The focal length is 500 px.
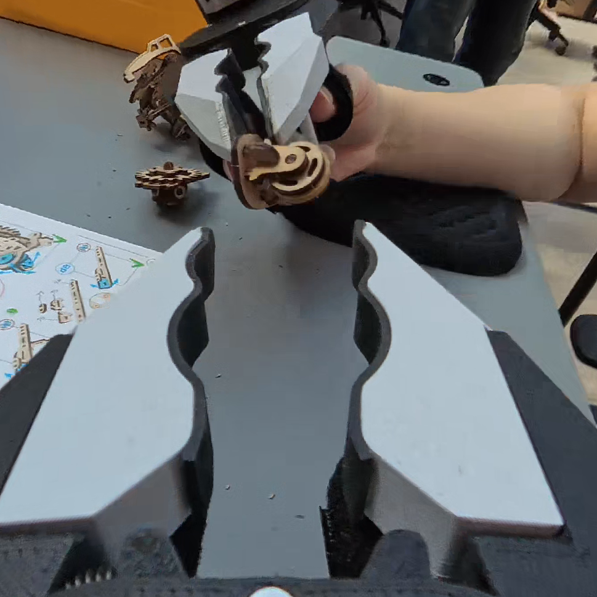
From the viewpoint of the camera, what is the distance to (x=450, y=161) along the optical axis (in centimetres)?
36.6

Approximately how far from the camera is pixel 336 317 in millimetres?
298

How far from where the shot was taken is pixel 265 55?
192mm

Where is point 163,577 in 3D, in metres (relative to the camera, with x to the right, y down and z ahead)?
(-0.016, 0.031, 0.058)

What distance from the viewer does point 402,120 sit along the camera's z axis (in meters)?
0.336

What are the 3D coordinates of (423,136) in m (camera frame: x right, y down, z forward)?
(0.088, -0.118, 0.349)

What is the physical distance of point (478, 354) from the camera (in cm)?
8.9

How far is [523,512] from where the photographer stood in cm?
6.6

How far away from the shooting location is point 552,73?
3210 millimetres

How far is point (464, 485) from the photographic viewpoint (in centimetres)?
6.9

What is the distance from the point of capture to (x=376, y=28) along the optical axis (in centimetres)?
315.0
